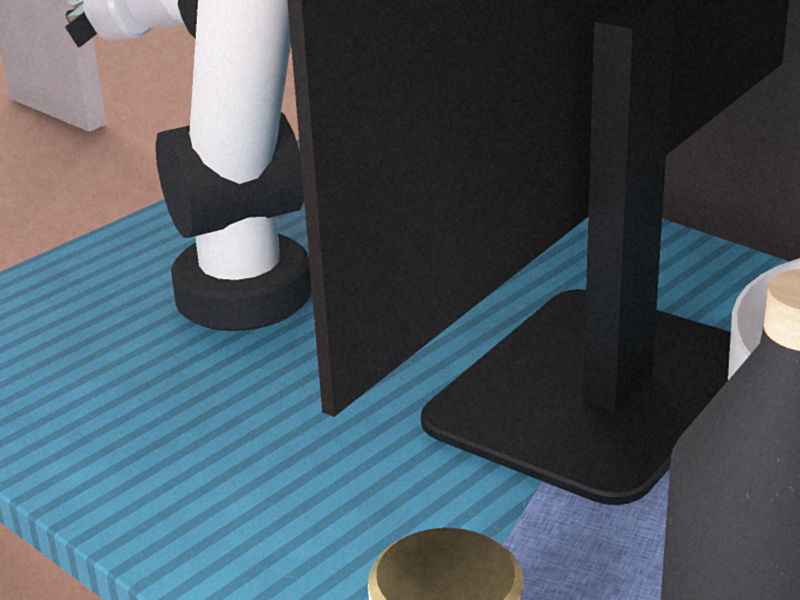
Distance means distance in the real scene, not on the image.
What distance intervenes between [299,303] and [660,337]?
0.916 ft

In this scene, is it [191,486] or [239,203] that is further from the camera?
[239,203]

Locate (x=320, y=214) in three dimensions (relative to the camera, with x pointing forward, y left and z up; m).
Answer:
(0.649, 0.037, 0.040)

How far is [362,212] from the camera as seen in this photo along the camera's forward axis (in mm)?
677

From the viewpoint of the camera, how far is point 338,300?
0.68m

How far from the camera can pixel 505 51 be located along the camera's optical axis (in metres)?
0.75

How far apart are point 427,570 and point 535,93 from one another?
282 millimetres

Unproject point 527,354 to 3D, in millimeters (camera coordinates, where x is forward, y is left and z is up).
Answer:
(1006, -92, -39)

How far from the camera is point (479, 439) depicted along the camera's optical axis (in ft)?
3.02

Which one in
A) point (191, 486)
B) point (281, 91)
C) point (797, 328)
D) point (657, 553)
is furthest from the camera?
point (281, 91)

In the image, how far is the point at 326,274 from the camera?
0.67 m

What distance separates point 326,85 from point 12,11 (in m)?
3.28

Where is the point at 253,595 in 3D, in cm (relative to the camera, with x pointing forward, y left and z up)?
(81.5, 8.6, -17.3)

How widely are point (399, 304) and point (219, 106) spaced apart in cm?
29.4

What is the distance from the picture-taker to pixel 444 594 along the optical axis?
0.65 meters

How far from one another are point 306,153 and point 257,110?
33.8cm

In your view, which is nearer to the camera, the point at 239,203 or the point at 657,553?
the point at 657,553

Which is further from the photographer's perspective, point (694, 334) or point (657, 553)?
point (694, 334)

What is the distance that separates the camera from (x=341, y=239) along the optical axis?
0.67 m

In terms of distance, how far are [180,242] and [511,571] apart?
62.1 centimetres

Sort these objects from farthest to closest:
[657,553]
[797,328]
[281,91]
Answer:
[281,91] > [657,553] > [797,328]

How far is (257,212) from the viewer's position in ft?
3.43

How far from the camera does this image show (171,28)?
4.34 m
